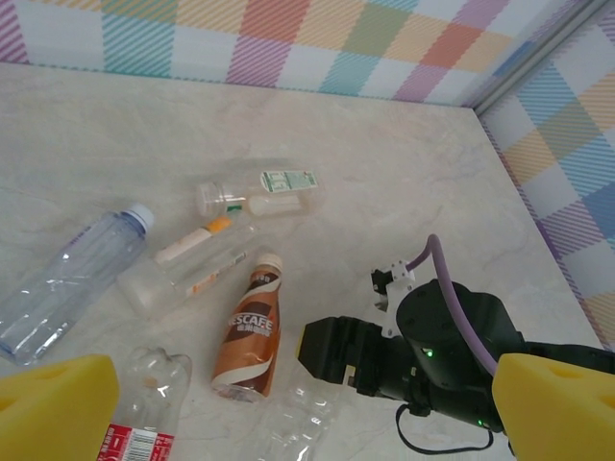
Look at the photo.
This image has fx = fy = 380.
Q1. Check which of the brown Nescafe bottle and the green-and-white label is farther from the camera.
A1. the green-and-white label

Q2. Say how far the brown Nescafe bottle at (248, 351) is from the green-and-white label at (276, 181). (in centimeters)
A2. 20.7 centimeters

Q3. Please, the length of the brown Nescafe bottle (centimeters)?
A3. 16.4 centimeters

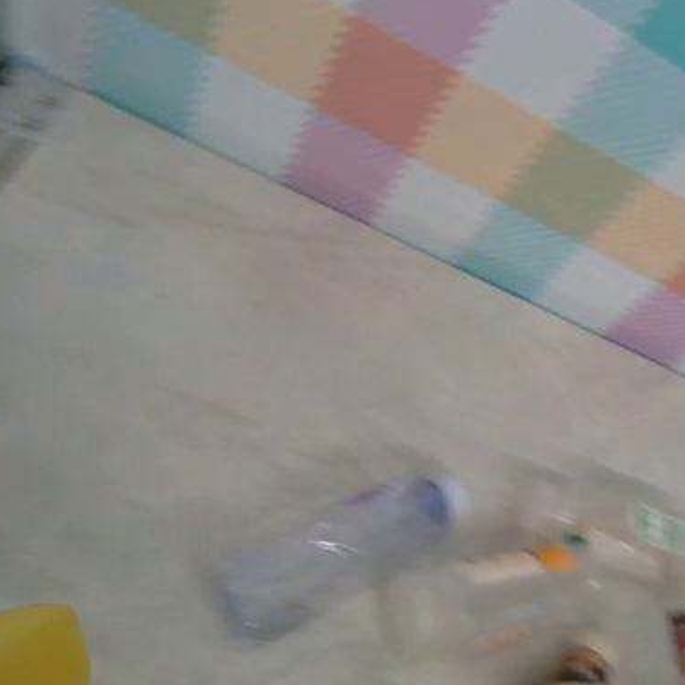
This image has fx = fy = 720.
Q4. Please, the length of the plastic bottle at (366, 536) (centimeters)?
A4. 17.1 centimeters

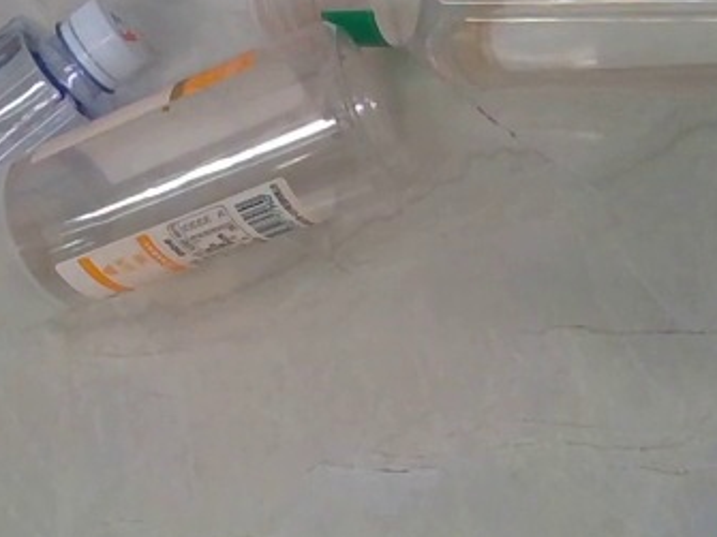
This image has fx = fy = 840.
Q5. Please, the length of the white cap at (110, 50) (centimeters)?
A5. 3.1 centimeters

